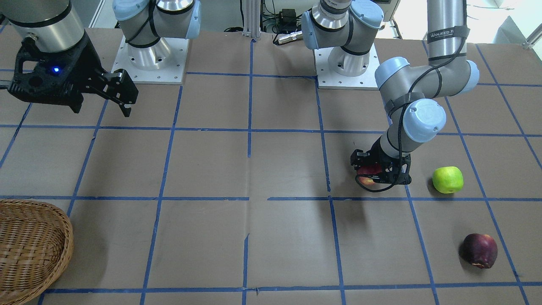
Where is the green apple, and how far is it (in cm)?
(445, 179), 84.1 cm
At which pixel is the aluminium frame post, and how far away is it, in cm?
(251, 8), 108.7 cm
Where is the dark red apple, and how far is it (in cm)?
(480, 250), 74.7 cm
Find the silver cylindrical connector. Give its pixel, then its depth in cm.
(295, 36), 117.3 cm
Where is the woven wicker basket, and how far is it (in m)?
(37, 238), 0.753 m
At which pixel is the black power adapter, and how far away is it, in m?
(288, 17), 2.229 m
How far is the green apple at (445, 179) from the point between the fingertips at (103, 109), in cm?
87.6
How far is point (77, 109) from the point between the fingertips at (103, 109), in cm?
4.5
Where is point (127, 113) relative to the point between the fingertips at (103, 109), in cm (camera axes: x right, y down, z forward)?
5.0, 0.8, -0.8
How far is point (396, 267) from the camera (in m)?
0.773
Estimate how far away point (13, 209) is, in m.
0.746
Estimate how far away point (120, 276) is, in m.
0.735
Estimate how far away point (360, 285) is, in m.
0.750
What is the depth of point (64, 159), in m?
0.889
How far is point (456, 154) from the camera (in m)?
0.959
